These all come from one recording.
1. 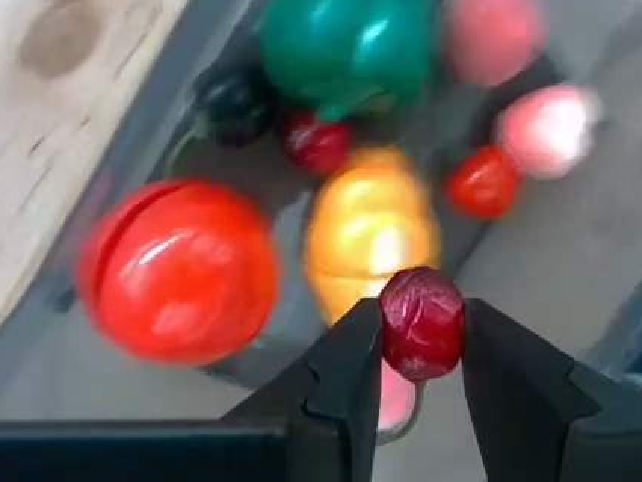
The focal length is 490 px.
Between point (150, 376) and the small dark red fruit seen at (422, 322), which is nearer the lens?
the small dark red fruit seen at (422, 322)
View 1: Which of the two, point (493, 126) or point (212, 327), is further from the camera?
point (493, 126)
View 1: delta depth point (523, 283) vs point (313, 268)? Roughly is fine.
4 centimetres
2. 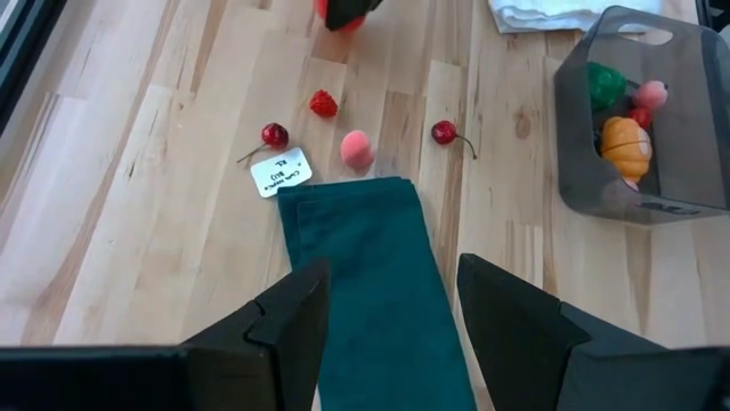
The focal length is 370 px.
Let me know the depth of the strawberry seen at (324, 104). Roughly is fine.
35 centimetres
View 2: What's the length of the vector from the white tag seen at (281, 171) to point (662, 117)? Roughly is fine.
43 centimetres
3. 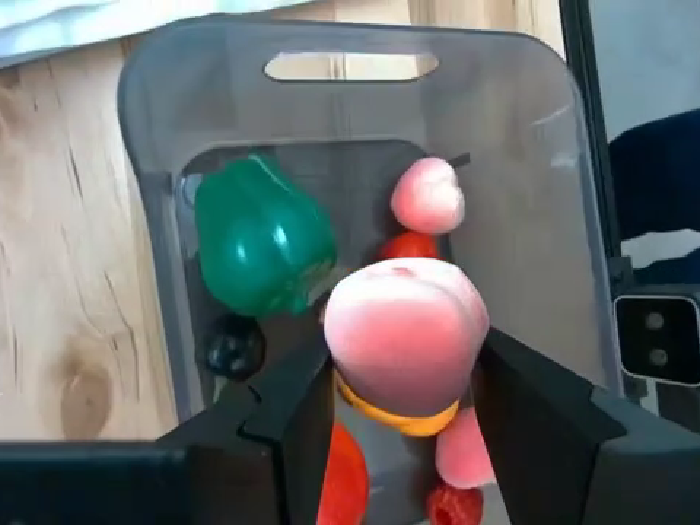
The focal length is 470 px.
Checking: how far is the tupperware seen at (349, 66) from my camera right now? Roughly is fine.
22 centimetres
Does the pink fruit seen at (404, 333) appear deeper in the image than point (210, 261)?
no
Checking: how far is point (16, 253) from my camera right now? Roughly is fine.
17 centimetres
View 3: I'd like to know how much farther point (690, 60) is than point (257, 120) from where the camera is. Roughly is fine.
132 centimetres
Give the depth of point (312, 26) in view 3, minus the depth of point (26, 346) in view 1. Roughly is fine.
-6 centimetres
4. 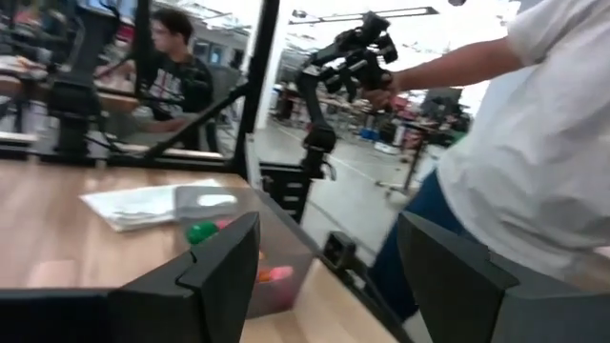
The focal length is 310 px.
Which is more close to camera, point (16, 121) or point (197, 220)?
point (197, 220)
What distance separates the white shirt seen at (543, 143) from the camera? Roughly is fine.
52 centimetres
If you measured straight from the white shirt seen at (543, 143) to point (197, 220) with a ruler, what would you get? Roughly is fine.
58 centimetres
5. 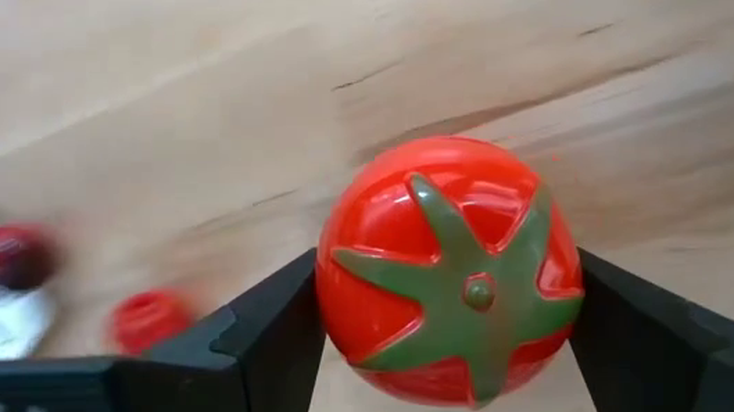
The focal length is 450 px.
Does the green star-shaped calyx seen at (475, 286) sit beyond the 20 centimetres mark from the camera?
no
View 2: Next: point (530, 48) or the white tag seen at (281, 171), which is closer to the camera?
the white tag seen at (281, 171)
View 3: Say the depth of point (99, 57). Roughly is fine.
19 centimetres
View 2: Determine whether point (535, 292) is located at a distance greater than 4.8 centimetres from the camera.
yes
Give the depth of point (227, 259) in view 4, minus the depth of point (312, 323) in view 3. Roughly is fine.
-13 centimetres
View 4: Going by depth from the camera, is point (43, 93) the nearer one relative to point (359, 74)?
no
